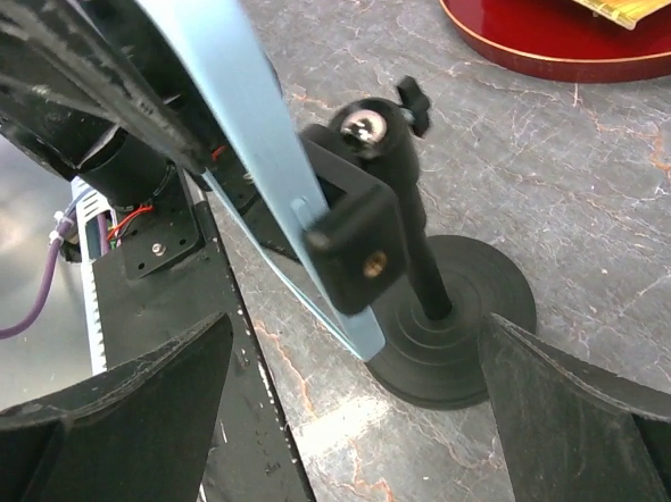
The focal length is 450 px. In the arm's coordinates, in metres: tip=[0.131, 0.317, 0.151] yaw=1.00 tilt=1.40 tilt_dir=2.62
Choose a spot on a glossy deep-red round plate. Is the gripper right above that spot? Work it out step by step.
Glossy deep-red round plate: pixel (533, 32)
Where the gripper would land: (355, 325)
Error right in the picture ≈ 0.120 m
Error up in the picture ≈ 0.298 m
Picture right, in the arm's axes = (cos(yaw), sin(yaw)) = (cos(1.00), sin(1.00)) = (0.540, 0.841)
Picture up, in the arm's axes = (-sin(yaw), cos(yaw)) = (-0.841, 0.540)
Move = error right · picture right + error up · picture up = 0.120 · (0.540, 0.841) + 0.298 · (-0.841, 0.540) = (-0.186, 0.262) m
New position = tip + move = (0.131, 0.317) + (-0.186, 0.262) = (-0.055, 0.579) m
Length of the move = √((-0.186)² + 0.262²) = 0.321 m
Lined up (within 0.02 m)? 0.321 ≥ 0.02, so no
